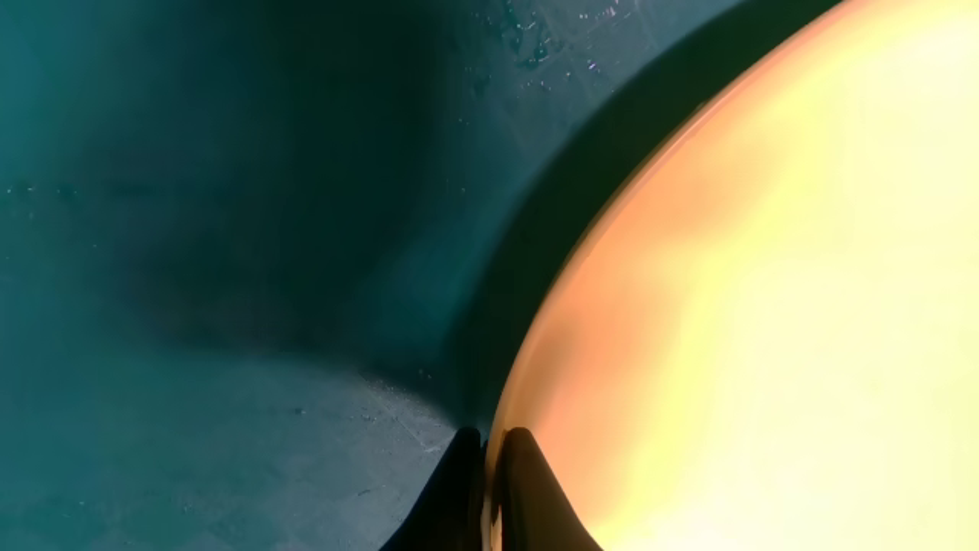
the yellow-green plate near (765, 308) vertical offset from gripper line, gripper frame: Up by 0.021 meters.
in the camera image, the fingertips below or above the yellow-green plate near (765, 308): Below.
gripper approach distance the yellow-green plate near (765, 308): 0.018 meters.
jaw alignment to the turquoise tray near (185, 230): Left by 0.049 meters, up by 0.044 meters.
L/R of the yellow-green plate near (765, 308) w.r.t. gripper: Right.
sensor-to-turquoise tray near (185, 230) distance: 0.080 meters.
